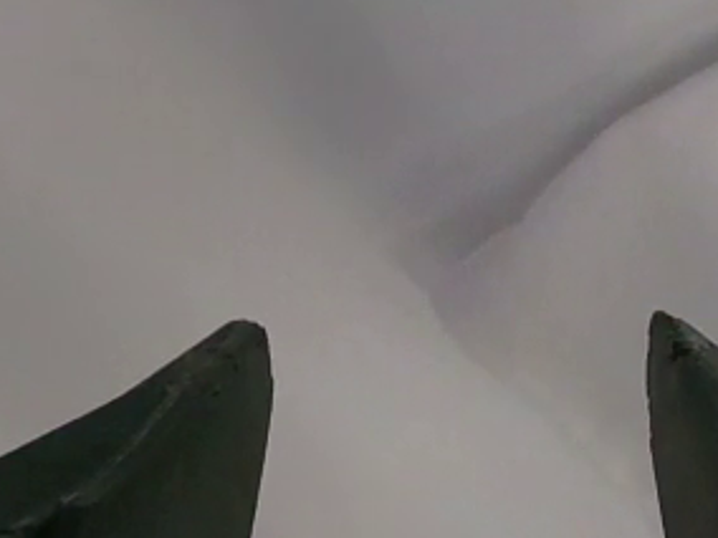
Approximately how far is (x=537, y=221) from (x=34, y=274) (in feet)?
0.53

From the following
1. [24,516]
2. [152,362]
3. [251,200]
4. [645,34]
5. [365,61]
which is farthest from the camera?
[152,362]

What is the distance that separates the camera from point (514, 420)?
0.926 feet

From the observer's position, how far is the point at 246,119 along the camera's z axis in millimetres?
265

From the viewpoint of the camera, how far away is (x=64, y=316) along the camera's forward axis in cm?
32.2

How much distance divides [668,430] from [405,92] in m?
0.14

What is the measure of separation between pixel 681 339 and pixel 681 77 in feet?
0.36

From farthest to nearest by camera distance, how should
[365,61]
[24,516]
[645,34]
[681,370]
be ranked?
[365,61]
[645,34]
[681,370]
[24,516]

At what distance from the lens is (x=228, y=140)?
270 mm

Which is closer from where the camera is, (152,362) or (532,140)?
(532,140)

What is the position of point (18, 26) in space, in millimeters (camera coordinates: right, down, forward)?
(-93, -67, 276)

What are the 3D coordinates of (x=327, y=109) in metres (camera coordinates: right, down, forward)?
(-0.008, -0.041, 0.256)

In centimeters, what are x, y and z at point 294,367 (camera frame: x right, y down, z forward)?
(-1.9, 2.9, 30.0)

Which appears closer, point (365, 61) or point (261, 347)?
point (261, 347)

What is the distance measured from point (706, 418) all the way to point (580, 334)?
0.509ft

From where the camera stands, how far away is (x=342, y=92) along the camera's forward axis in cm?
25.2

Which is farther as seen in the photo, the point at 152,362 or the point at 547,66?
the point at 152,362

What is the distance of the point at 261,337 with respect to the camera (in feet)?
0.49

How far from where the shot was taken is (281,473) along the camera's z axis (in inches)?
12.68

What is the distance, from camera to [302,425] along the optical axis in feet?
1.02

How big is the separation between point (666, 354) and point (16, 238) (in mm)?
234

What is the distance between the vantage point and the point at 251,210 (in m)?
0.28

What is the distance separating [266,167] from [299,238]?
0.02 m
